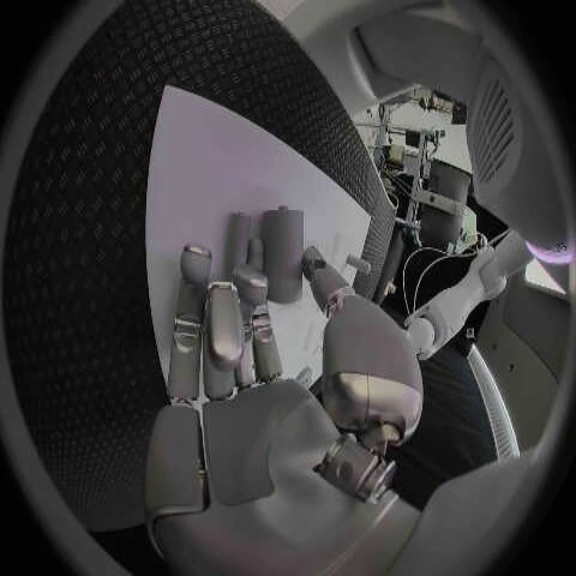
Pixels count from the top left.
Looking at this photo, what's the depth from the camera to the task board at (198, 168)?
It's roughly 0.084m from the lens.
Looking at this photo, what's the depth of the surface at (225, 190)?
It's roughly 0.102m from the lens.
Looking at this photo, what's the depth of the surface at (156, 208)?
It's roughly 0.074m from the lens.
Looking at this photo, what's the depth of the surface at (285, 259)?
It's roughly 0.127m from the lens.
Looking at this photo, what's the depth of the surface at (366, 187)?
It's roughly 0.273m from the lens.
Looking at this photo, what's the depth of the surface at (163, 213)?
It's roughly 0.078m from the lens.
